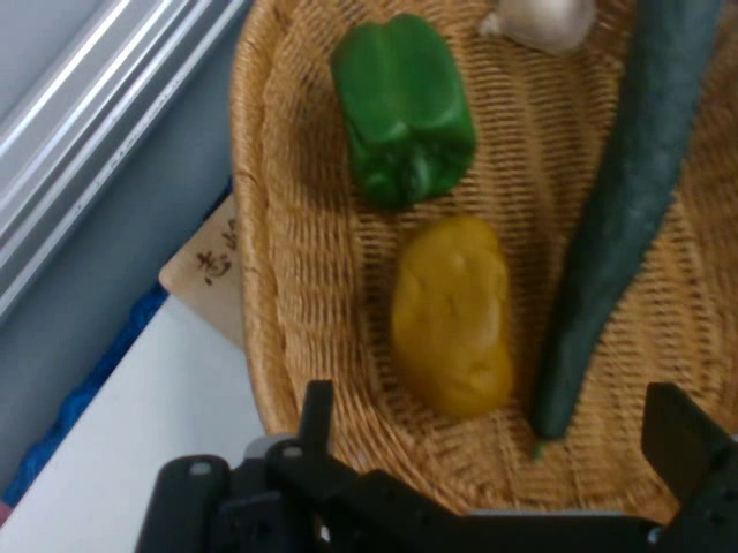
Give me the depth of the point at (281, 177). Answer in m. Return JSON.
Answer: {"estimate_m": 0.358}
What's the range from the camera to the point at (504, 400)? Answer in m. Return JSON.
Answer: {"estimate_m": 0.307}
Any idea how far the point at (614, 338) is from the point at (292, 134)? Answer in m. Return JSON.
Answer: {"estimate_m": 0.197}
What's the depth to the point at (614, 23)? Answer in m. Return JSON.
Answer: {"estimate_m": 0.389}
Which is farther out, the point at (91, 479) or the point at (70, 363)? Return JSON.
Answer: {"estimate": "point at (70, 363)"}
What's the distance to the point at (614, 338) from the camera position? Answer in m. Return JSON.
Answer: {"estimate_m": 0.343}
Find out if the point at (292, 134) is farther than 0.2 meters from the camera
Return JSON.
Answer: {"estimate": true}
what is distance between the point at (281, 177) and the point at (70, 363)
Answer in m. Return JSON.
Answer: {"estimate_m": 0.407}
